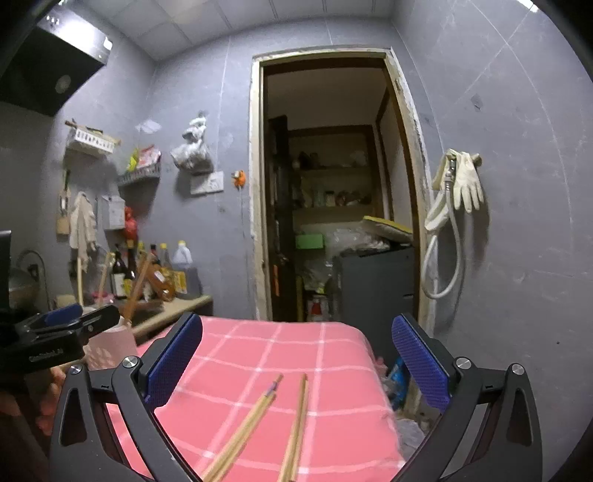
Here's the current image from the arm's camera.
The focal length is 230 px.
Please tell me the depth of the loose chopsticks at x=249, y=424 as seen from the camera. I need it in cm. About 22.5 centimeters.
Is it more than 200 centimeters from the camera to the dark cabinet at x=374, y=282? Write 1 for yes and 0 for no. 0
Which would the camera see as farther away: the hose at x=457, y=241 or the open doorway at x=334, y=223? The open doorway.
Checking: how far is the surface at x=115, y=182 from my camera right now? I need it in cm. About 91.3 centimeters.
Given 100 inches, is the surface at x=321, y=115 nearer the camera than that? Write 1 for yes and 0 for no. 1
